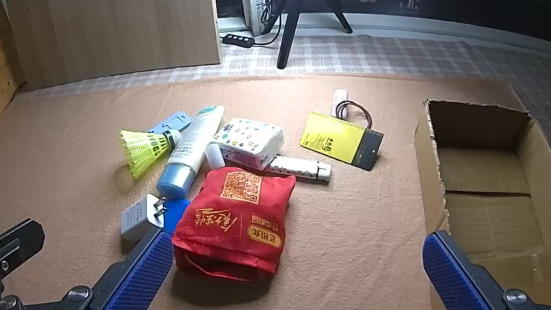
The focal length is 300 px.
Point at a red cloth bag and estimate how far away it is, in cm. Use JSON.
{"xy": [229, 234], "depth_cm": 24.8}
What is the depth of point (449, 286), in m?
0.082
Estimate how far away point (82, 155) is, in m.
0.373
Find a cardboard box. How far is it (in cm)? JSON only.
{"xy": [494, 186], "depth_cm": 30.4}
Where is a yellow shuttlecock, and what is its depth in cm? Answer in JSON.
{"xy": [144, 149], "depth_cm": 32.5}
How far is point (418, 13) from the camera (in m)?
0.586
